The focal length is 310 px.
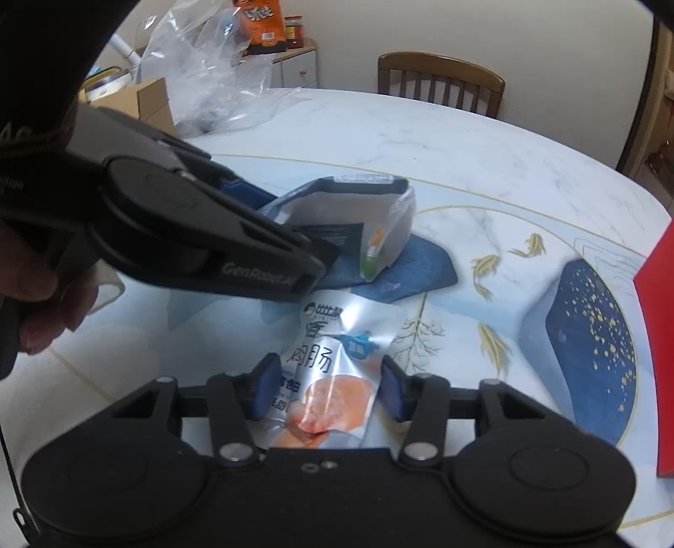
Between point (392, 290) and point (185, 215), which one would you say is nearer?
point (185, 215)

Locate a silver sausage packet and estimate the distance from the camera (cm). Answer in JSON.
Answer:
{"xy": [333, 358], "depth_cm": 14.1}

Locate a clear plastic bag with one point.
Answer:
[211,72]

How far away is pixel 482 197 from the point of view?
283mm

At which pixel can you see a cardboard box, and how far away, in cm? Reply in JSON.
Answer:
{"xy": [143, 101], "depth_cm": 28.3}

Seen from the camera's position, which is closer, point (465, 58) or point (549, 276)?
point (549, 276)

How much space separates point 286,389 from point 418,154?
0.315 m

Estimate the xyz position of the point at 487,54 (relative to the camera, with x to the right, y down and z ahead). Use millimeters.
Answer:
(550, -813, 761)

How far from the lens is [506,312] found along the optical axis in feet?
0.632

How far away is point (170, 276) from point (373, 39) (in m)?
1.212

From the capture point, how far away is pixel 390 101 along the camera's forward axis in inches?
18.74

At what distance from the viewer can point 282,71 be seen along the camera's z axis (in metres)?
0.802

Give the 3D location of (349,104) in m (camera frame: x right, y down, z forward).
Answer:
(0.033, -0.308, 0.463)

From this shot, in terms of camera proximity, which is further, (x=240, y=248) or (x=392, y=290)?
(x=392, y=290)

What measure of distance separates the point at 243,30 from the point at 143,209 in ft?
2.094

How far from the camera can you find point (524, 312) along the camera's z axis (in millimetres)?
192

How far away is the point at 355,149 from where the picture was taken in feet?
1.131

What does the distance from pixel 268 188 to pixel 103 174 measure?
0.780ft

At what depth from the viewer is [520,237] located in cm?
24.3

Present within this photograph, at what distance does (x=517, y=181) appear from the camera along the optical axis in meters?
0.308
